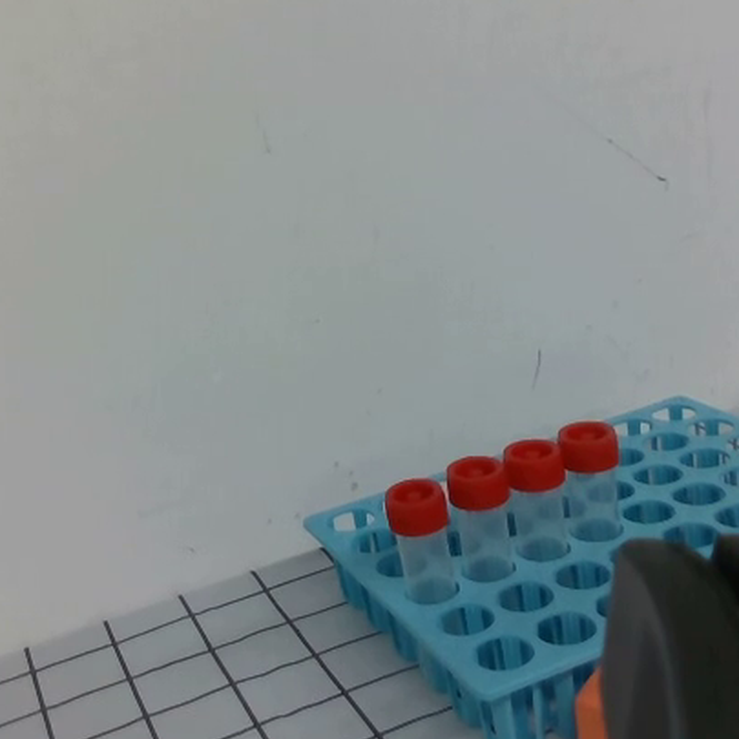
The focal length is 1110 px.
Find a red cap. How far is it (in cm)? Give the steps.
Pixel: (416, 502)
Opposite edges: (385, 512), (445, 503)
Apparent size = √((445 − 385)² + (512 − 503)²) = 61 px
Real size ≈ 2.7 cm
Distance = focal length × real size / apparent size = 1110 × 2.7 / 61 = 49.1 cm
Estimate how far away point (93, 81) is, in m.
0.57
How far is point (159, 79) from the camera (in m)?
0.58
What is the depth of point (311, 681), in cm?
55.6
